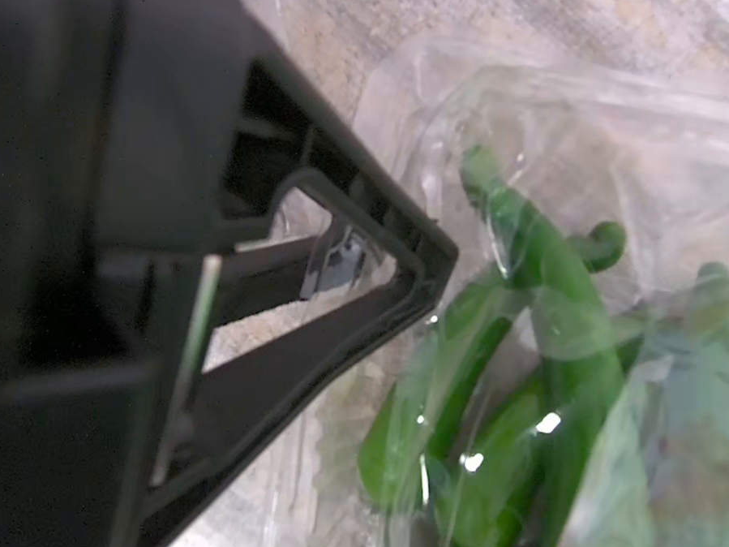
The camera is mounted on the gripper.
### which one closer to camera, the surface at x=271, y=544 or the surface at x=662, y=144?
The surface at x=271, y=544 is closer.

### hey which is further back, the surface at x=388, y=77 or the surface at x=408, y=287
The surface at x=388, y=77 lies farther out.

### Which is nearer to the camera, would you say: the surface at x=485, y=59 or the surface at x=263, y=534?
The surface at x=263, y=534 is closest.

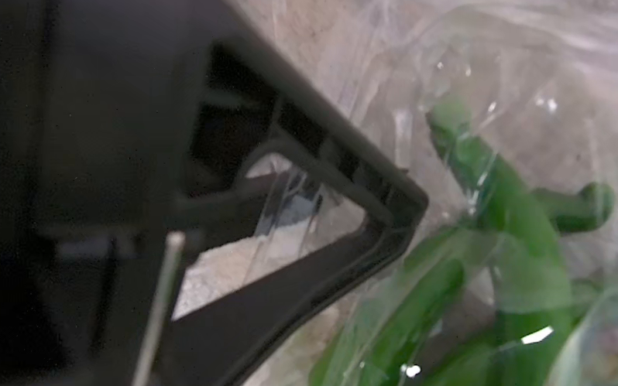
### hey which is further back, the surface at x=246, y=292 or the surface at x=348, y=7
The surface at x=348, y=7 lies farther out.

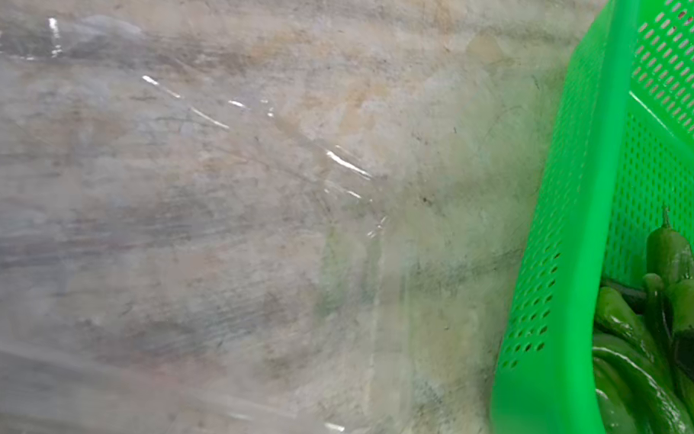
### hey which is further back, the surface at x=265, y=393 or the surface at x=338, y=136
The surface at x=338, y=136 lies farther out.

